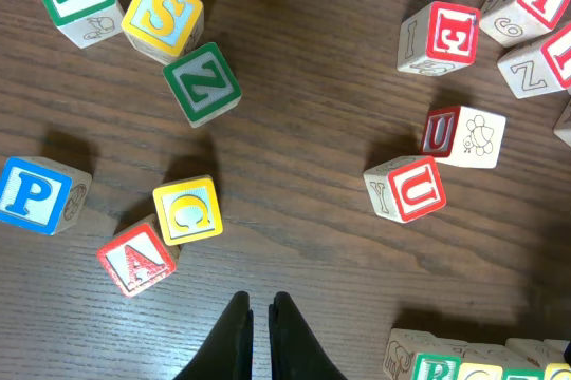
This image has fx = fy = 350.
**Question:** What would you say the width of the yellow cube at pixel (186, 201) is? I need it in m. Roughly is fine.
**Answer:** Around 0.03 m, I'd say.

**Question:** How long would a straight line from the yellow cube at pixel (186, 201) to the block at pixel (42, 186) be? I need it in m. Roughly is fine.
**Answer:** About 0.07 m, straight-line.

